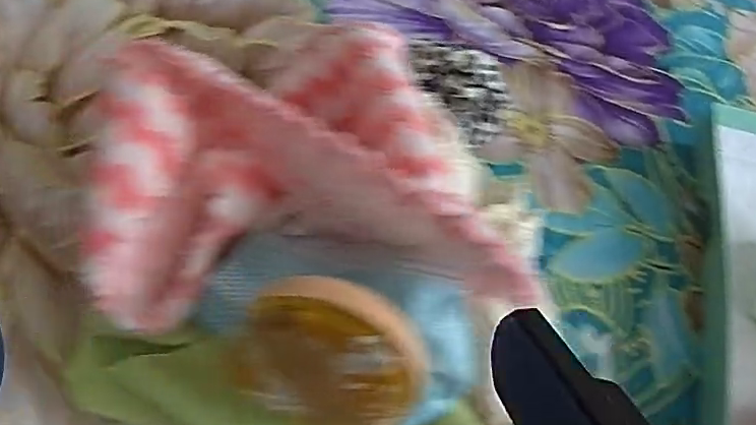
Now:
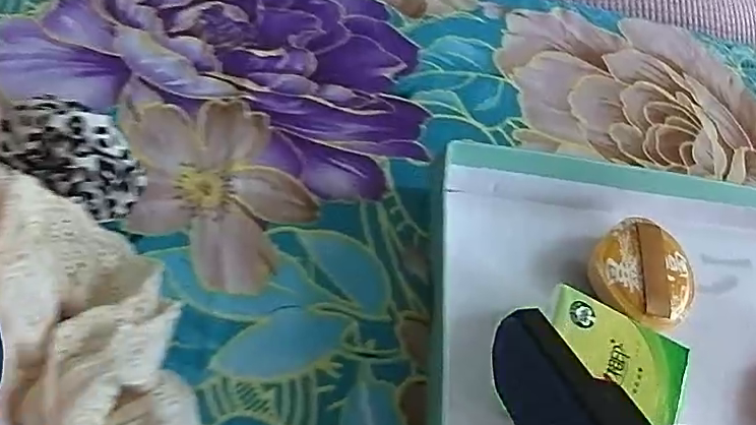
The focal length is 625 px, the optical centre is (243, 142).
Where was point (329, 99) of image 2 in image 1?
[613, 68]
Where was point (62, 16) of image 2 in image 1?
out of view
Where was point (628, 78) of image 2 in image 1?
out of view
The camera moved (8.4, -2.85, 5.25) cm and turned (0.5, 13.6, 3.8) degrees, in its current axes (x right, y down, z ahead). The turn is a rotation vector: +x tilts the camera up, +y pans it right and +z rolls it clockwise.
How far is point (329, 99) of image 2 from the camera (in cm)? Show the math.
Match in image 1: (613, 68)
Lens distortion: too large to triangulate
Depth by eye ~ 28.1 cm
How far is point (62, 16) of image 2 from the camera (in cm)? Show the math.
Match in image 1: out of view, so can't triangulate
Depth by eye ~ 30.4 cm
